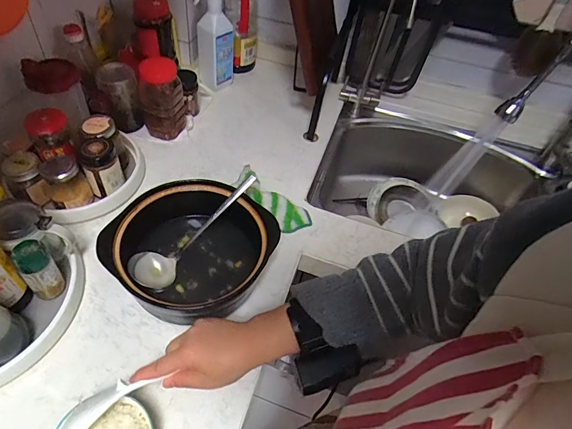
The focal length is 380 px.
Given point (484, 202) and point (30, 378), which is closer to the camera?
point (30, 378)

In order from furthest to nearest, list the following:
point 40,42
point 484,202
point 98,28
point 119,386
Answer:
point 484,202 > point 98,28 > point 40,42 > point 119,386

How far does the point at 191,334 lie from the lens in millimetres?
412

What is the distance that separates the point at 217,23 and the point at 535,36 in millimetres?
646

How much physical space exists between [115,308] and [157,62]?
45.1 centimetres

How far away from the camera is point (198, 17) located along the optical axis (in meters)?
0.871

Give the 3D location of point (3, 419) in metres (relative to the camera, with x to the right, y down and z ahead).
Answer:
(-0.352, 0.255, 0.447)

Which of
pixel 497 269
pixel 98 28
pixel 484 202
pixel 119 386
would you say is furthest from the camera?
pixel 484 202

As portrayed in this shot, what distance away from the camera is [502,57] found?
0.862m

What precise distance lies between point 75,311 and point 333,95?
30.06 inches

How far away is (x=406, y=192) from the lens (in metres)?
1.002

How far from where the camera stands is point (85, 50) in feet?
2.377

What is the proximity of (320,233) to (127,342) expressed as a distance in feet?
1.190

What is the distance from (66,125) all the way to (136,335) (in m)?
0.368

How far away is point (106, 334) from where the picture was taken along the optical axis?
527mm

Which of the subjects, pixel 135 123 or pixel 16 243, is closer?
pixel 16 243

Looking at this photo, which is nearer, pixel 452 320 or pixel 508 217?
pixel 508 217

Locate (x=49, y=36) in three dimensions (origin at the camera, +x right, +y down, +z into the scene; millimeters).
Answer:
(-481, -362, 736)

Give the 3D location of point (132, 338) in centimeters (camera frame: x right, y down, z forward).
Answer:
(-22.0, 17.7, 52.7)

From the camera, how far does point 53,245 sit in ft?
1.845

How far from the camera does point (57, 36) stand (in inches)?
29.50

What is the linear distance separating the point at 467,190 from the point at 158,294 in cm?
79.4

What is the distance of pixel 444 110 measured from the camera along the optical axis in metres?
0.950
